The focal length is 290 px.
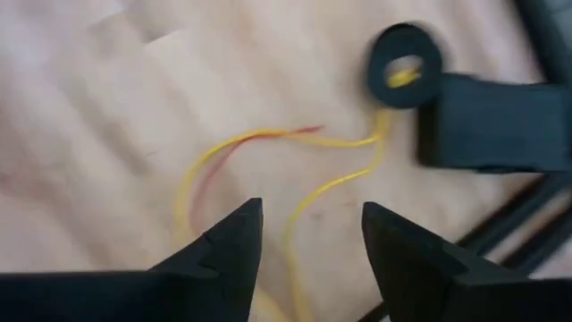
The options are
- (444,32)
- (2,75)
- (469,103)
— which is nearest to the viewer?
(2,75)

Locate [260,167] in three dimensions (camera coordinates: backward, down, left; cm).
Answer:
(-26.0, 0.5, 2.4)

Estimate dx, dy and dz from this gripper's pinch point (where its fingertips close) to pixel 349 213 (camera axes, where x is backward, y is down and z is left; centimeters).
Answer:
(-17.2, 3.1, -5.0)

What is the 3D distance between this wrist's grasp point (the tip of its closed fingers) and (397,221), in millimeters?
31

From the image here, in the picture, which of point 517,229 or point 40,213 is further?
point 517,229

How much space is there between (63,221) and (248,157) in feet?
0.506

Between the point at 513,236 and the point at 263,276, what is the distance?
10.76 inches

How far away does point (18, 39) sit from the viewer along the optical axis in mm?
217

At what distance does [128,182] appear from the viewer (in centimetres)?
23.6

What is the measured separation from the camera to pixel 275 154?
26.3 cm

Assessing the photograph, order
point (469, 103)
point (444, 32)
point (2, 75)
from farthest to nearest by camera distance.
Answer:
1. point (444, 32)
2. point (469, 103)
3. point (2, 75)

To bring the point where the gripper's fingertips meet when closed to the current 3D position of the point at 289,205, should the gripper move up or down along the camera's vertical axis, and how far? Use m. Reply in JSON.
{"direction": "down", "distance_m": 0.021}

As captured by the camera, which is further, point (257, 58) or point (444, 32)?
point (444, 32)

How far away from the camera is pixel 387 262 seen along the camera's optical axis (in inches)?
3.33

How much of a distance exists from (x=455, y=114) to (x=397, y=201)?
98mm

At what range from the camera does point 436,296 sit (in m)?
0.063

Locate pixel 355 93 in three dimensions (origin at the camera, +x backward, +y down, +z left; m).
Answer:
(-0.280, -0.067, -0.066)

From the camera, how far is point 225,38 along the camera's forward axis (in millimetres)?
251

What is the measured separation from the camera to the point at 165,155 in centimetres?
24.2

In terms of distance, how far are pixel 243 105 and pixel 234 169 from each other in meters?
0.057

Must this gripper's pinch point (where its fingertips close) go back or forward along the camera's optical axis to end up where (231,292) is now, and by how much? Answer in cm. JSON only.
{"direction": "back", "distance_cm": 4.4}

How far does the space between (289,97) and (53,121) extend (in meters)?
0.191

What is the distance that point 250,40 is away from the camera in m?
0.257

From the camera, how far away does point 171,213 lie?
0.244 m

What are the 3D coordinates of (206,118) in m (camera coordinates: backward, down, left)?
(-0.249, -0.038, 0.070)

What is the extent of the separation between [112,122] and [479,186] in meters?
0.366

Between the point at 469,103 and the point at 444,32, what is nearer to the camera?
the point at 469,103
